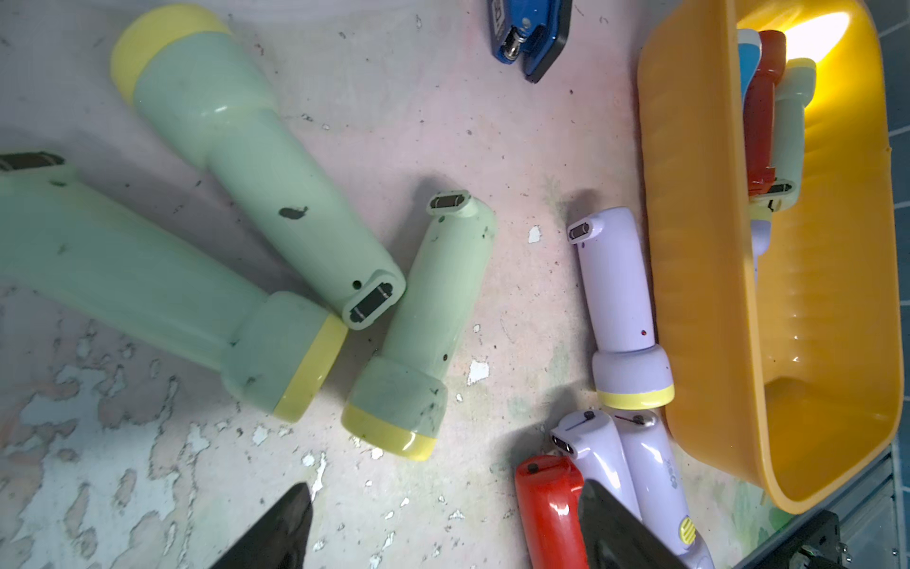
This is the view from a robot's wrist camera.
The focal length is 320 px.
Determine if the flashlight at (187, 78) is positioned left of the end effector.
Yes.

wrist view, fingers at the flashlight at (187, 78), up or down?
up

Is the gripper going to be short of the flashlight at (187, 78) even after moving 4 cm in the direction it points?
Yes.

